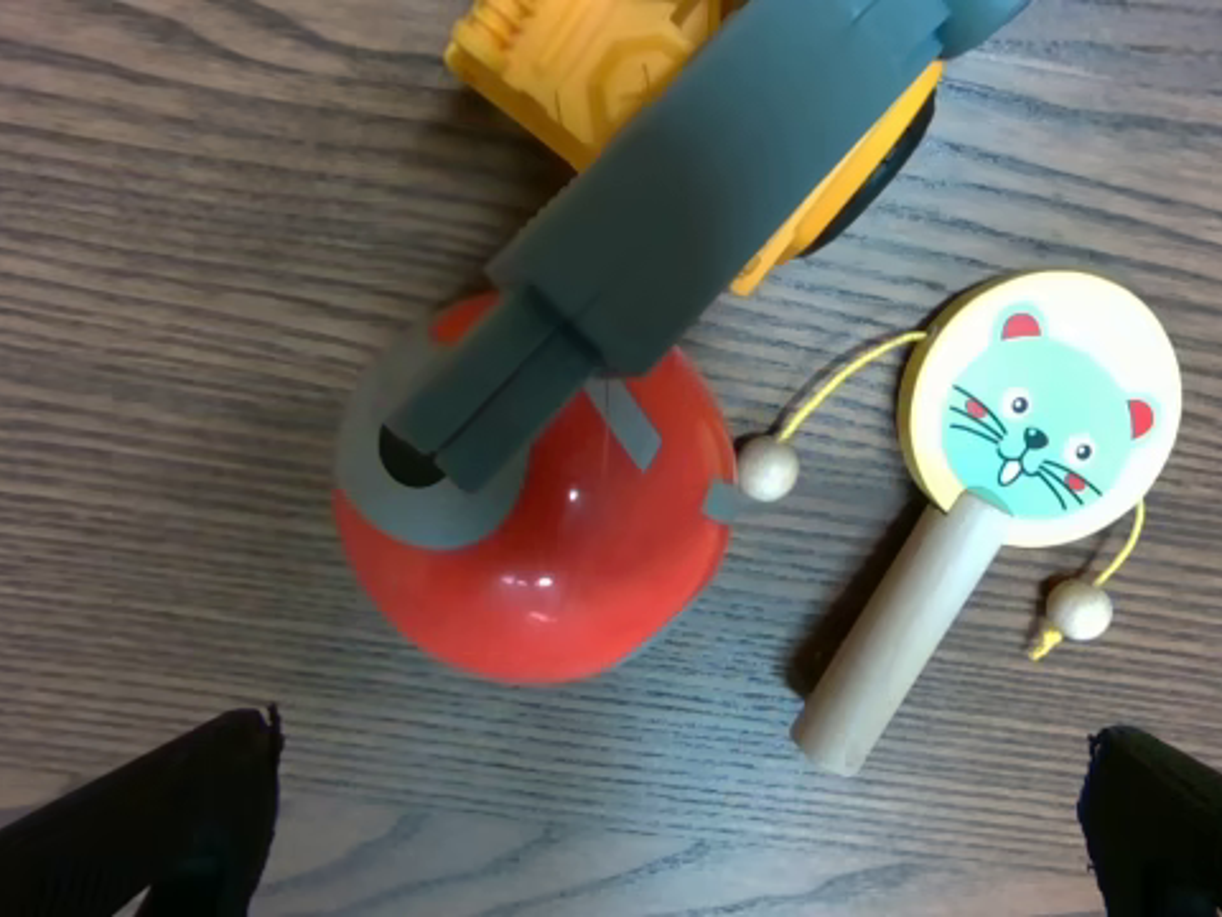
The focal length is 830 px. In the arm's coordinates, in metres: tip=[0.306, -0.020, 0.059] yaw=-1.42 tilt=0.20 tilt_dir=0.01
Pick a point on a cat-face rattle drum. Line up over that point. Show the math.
Cat-face rattle drum: at (1042, 380)
Going straight down, the gripper lands at: (674, 543)
Gap right in the picture: about 0.064 m
Gap up in the picture: about 0.035 m
Picture right, in the arm's axes = (cos(yaw), sin(yaw)) = (cos(-1.42), sin(-1.42)) = (0.150, -0.989)
Picture up, in the arm's axes = (-sin(yaw), cos(yaw)) = (0.989, 0.150)
Move = gap right * picture right + gap up * picture up = 0.064 * (0.150, -0.989) + 0.035 * (0.989, 0.150) = (0.044, -0.058) m
Target = tip + move = (0.306, -0.020) + (0.044, -0.058) = (0.350, -0.078) m
Length of the move = sqrt(0.044^2 + (-0.058)^2) = 0.073 m
Lined up before the move (within 0.02 m)? 0.073 >= 0.02, so no
